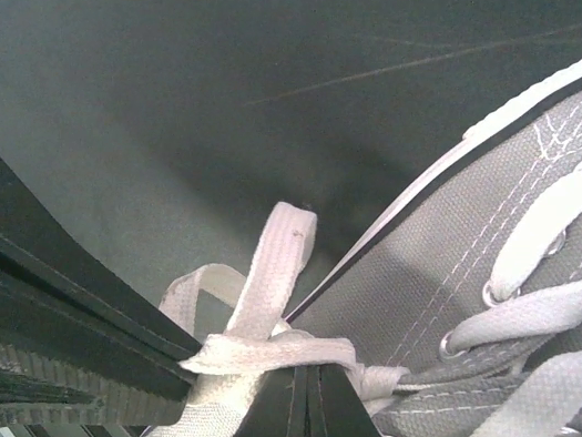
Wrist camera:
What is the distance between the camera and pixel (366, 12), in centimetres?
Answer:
15.4cm
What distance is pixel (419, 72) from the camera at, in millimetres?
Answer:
145mm
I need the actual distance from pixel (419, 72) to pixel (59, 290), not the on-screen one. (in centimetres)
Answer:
12.5cm
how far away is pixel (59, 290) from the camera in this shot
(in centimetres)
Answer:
7.3cm
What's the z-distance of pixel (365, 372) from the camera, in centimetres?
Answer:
9.9cm
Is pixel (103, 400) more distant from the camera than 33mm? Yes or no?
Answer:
yes
